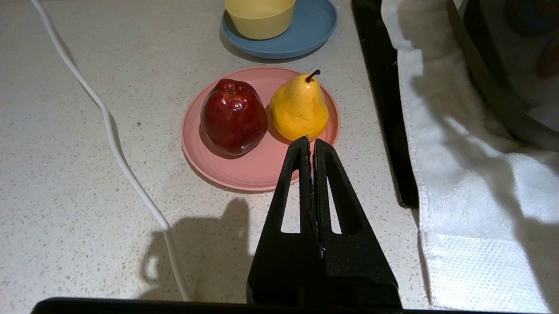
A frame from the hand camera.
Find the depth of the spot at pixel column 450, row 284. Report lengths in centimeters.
25.8 centimeters
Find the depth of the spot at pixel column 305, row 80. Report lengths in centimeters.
28.8 centimeters
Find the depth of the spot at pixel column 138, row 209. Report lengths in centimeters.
30.5 centimeters
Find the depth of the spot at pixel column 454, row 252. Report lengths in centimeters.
27.3 centimeters
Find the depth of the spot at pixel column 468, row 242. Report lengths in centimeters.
27.7 centimeters
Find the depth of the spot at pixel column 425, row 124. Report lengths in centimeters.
36.2 centimeters
